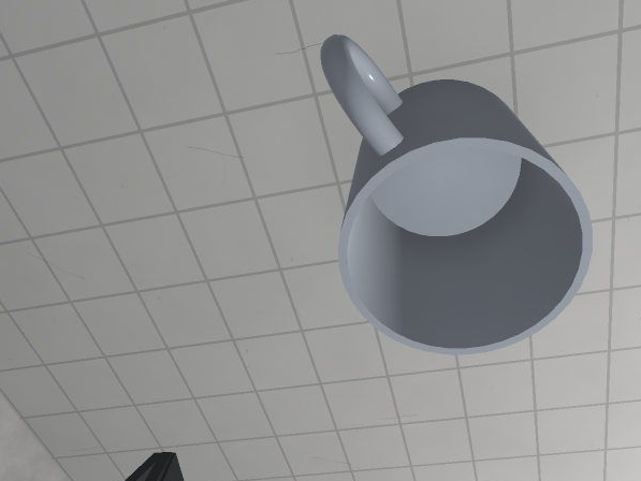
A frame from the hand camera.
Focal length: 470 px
the mug at (452, 213) depth (from camera):
229 mm.
pixel (322, 280) distance from lens:
265 mm.
depth diff pixel (485, 193) - pixel (489, 118):
74 mm.
pixel (199, 195) rearward offset from pixel (281, 20):
47 mm.
depth reading for pixel (606, 144):
205 mm.
